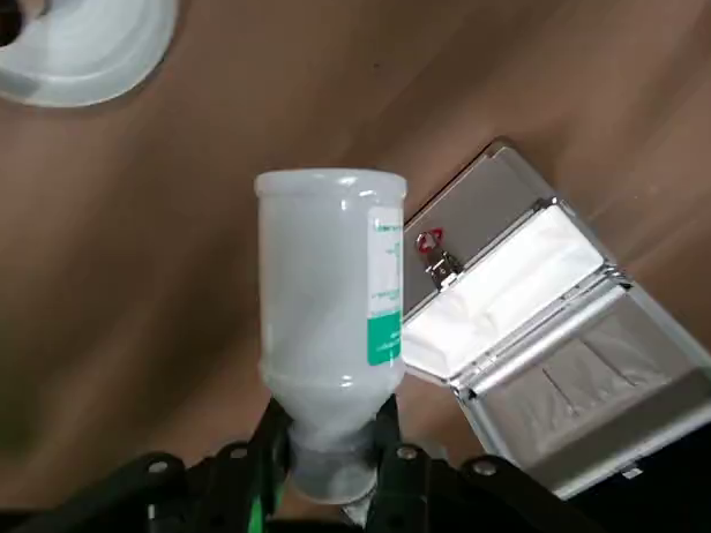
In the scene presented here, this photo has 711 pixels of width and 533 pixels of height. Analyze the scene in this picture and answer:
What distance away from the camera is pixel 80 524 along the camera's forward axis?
8.4 cm

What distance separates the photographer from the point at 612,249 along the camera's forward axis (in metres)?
0.659

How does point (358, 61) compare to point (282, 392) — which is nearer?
point (282, 392)

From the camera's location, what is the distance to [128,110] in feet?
1.210

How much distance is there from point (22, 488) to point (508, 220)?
0.815m

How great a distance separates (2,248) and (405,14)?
425mm

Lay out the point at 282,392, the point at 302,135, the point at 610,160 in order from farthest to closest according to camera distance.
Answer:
1. the point at 610,160
2. the point at 302,135
3. the point at 282,392

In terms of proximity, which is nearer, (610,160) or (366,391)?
(366,391)

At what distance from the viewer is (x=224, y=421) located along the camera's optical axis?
0.707 meters

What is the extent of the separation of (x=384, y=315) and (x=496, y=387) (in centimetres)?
49.3

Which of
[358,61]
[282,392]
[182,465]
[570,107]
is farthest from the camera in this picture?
[570,107]

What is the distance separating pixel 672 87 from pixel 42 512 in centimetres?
110.5

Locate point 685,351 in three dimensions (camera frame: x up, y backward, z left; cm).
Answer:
(-8.6, -44.6, -33.4)

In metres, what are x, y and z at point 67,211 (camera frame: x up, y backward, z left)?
(0.051, -0.414, 0.267)

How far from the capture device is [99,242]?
0.444m

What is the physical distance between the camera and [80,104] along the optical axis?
1.118ft

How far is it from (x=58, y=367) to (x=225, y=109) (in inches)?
15.40

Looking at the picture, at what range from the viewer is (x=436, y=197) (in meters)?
0.500

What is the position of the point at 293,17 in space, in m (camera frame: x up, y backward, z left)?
(0.197, -0.354, 0.049)

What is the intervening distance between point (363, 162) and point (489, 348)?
27.3 centimetres

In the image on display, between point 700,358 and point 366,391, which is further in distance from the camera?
point 700,358

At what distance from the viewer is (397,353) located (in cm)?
13.3

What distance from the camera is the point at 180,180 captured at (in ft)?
1.384
